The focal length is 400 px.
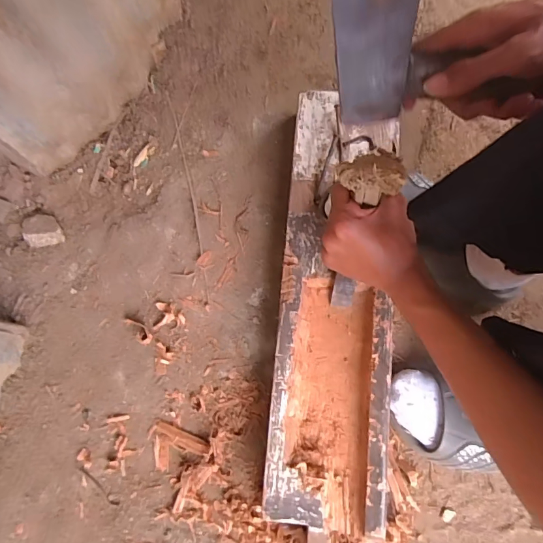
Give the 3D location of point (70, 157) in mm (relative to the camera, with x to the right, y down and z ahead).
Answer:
(-305, -173, 611)

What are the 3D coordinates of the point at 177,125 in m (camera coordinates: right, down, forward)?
(-0.146, -0.228, 0.628)

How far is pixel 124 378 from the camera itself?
0.529 m

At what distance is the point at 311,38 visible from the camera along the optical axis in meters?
0.633

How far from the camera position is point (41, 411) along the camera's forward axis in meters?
0.518

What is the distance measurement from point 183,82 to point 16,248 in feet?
1.173

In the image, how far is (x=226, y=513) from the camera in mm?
486

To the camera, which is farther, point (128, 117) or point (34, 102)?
point (128, 117)

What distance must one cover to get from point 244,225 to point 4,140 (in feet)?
1.068

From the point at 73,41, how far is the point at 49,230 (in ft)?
0.808

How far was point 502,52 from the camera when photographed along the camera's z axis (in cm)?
29.5

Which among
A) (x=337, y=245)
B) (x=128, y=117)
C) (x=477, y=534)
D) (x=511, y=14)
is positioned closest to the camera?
(x=511, y=14)

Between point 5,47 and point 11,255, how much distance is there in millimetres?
274

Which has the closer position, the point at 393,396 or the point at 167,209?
the point at 393,396

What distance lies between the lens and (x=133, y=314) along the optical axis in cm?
54.7

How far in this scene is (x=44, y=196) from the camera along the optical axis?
60.1 centimetres

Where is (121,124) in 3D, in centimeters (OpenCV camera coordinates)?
(-23.7, -23.2, 63.7)

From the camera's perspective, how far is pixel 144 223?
1.892 feet

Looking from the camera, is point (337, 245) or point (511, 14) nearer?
point (511, 14)

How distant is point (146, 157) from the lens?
2.041ft

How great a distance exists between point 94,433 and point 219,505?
0.592ft

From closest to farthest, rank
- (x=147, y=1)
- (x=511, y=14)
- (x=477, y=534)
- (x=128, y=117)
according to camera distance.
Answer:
(x=511, y=14) → (x=477, y=534) → (x=147, y=1) → (x=128, y=117)

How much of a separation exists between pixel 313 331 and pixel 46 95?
0.453 m
